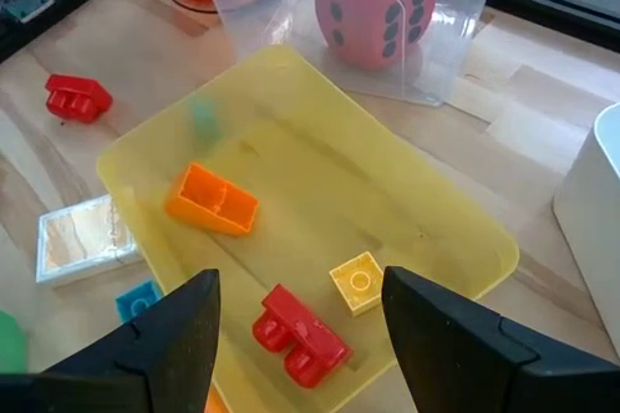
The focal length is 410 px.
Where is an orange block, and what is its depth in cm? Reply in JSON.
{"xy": [208, 203], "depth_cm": 31.7}
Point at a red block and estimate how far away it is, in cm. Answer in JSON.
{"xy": [289, 325], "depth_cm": 26.1}
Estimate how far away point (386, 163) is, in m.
0.343
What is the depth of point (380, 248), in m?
0.310
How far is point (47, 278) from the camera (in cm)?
33.2
